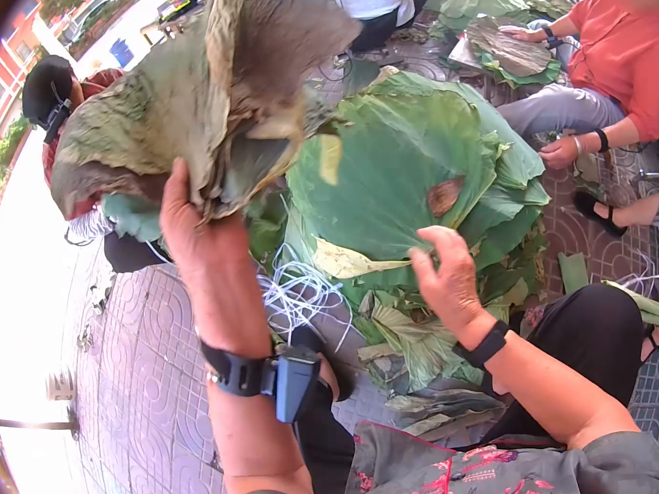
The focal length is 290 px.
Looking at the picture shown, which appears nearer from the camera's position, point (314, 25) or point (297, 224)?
point (314, 25)

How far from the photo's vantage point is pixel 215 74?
0.170 meters

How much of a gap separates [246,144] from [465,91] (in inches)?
22.86

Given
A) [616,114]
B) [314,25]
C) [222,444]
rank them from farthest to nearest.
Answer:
[616,114], [222,444], [314,25]

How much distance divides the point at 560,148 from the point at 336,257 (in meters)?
0.608

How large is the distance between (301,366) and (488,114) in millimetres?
650

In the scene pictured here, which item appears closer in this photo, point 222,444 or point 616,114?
point 222,444

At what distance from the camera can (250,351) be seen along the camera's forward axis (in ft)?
0.766

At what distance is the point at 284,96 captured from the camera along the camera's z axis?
20.7cm

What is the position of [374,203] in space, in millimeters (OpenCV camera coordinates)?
(75, -74, 486)

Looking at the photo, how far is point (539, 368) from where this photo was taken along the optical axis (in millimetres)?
246

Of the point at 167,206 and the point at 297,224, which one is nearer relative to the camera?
the point at 167,206

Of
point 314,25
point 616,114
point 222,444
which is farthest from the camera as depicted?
point 616,114

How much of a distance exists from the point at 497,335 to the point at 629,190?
1.143 metres

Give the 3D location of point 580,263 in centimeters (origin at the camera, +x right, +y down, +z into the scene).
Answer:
(76.0, 4.4, 65.3)

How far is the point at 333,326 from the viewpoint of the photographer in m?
0.822

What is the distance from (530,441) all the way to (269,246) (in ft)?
2.754

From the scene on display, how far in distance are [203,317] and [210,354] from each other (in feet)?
0.111

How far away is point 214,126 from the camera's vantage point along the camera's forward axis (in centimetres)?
20.9

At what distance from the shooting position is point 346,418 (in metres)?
0.747

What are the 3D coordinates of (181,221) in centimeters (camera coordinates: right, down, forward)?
(-12.1, -2.1, 21.5)

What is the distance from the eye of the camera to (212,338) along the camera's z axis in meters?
0.222

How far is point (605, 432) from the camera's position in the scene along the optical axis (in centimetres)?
15.4
